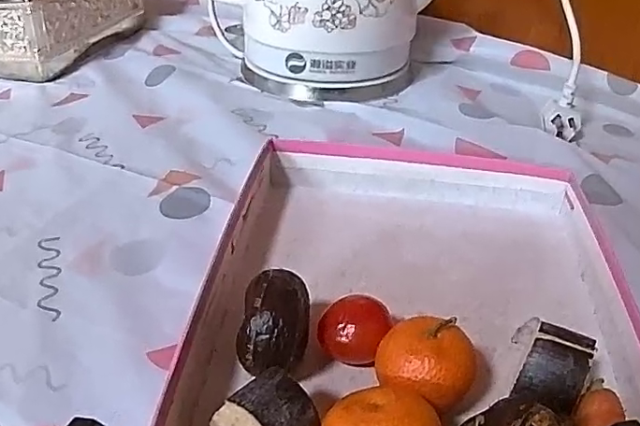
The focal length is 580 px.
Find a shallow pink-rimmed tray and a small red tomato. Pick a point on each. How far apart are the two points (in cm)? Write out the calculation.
Shallow pink-rimmed tray: pixel (425, 162), depth ≈ 33.4 cm
Small red tomato: pixel (354, 327), depth ≈ 22.6 cm
Difference in the image plane ≈ 9.3 cm
Depth difference = 33.4 − 22.6 = 10.8 cm
Distance = √(difference in the image plane² + depth difference²) = √(9.3² + 10.8²) = 14.3 cm
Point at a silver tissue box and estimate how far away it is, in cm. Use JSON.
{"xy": [55, 11], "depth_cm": 44.9}
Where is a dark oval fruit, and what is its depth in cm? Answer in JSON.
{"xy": [274, 319], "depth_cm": 20.6}
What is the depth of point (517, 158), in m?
0.372
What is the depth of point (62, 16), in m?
0.458
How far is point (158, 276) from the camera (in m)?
0.276
